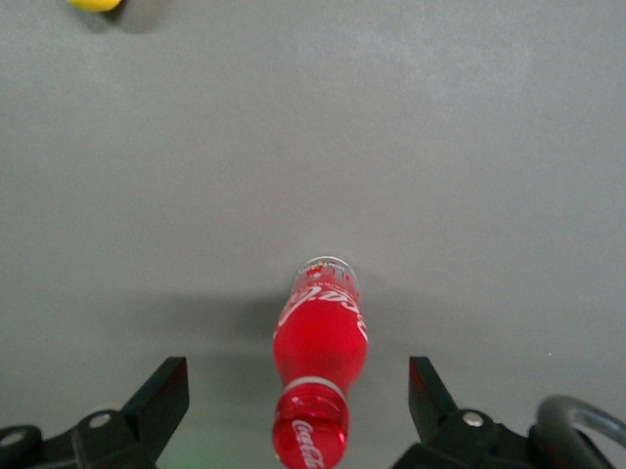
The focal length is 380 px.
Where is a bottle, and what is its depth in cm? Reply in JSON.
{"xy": [320, 336], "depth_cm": 16.8}
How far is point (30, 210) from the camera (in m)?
0.309
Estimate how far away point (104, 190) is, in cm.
30.5
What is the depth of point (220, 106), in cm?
29.2
